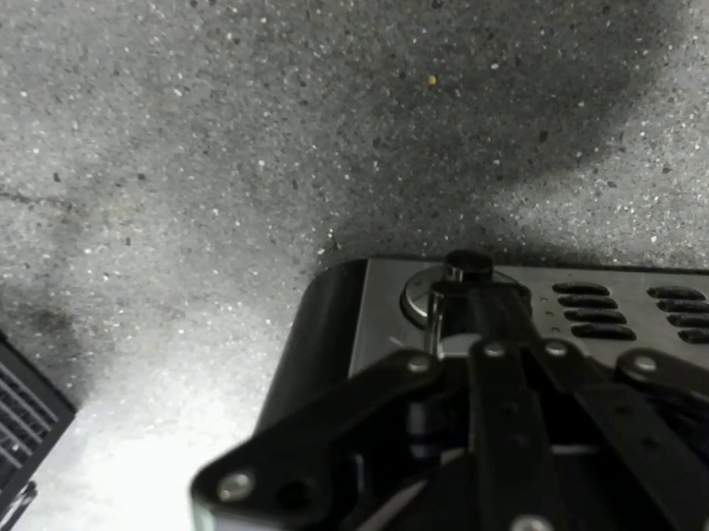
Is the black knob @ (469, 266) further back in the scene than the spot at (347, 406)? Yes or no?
yes

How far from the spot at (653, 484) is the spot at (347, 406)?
The distance separating the spot at (347, 406) and the spot at (653, 484) is roughly 2.1 inches.

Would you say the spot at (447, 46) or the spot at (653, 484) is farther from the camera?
Depth comparison of the spot at (447, 46) and the spot at (653, 484): the farther is the spot at (447, 46).

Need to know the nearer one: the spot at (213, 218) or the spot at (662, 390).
From the camera's viewpoint, the closer of the spot at (213, 218) and the spot at (662, 390) is the spot at (662, 390).

